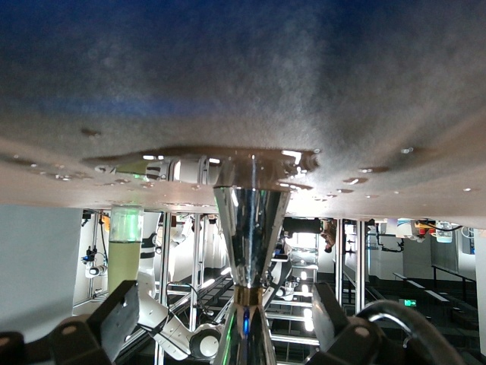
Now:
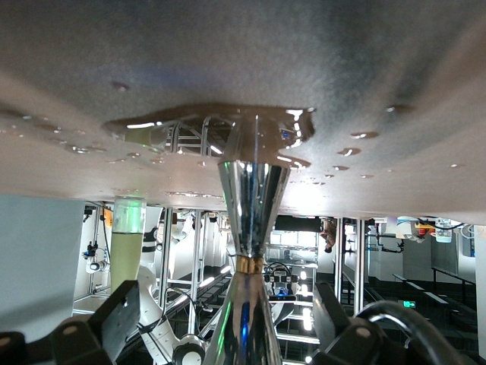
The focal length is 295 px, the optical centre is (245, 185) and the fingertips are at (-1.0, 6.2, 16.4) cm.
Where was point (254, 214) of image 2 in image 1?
[253, 243]
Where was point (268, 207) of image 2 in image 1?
[267, 235]
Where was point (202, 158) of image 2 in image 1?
[196, 183]
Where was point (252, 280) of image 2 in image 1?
[251, 311]
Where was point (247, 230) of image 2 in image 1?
[245, 259]
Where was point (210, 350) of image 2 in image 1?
out of view
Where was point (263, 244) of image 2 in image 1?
[262, 273]
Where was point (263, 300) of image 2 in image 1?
[262, 329]
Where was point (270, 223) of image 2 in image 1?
[270, 250]
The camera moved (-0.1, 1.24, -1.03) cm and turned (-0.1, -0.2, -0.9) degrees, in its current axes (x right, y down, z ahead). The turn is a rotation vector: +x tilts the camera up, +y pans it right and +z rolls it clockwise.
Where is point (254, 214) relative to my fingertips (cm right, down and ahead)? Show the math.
Same point in image 1: (253, 243)
Lens distortion: small
Corrected for the turn = (253, 243) rotated by (0.1, 0.2, 0.9) degrees = (253, 243)
Shift in y = 243 - 214 = 29 px
Pixels from centre = 243 - 185 = 58 px
Depth = (focal length * move down - pixels from centre * move ahead) / shift = (295 * 1.24 - 58 * (-1.03)) / 29 = (365.8 - (-59.74)) / 29 = 425.54 / 29 = 14.7 cm
Right of the camera = (x - centre x) * depth / focal length = (254 - 245) * 14.7 / 295 = 0.4 cm
Down from the camera = (y - centre y) * depth / focal length = (214 - 185) * 14.7 / 295 = 1.4 cm
Offset = (right, down, depth) - fingertips = (0.4, 1.4, 14.7) - (-1.0, 6.2, 16.4) = (1.4, -4.8, -1.7) cm
Between the fingers? no
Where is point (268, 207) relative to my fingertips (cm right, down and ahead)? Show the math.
Same point in image 1: (267, 235)
Lens distortion: small
Corrected for the turn = (267, 235) rotated by (0.1, 0.2, 0.9) degrees = (267, 235)
Shift in y = 235 - 207 = 28 px
Pixels from centre = 235 - 185 = 50 px
Depth = (focal length * move down - pixels from centre * move ahead) / shift = (295 * 1.24 - 50 * (-1.03)) / 28 = (365.8 - (-51.5)) / 28 = 417.3 / 28 = 14.9 cm
Right of the camera = (x - centre x) * depth / focal length = (268 - 245) * 14.9 / 295 = 1.2 cm
Down from the camera = (y - centre y) * depth / focal length = (207 - 185) * 14.9 / 295 = 1.1 cm
Offset = (right, down, depth) - fingertips = (1.2, 1.1, 14.9) - (-1.0, 6.2, 16.4) = (2.2, -5.1, -1.5) cm
Between the fingers? no
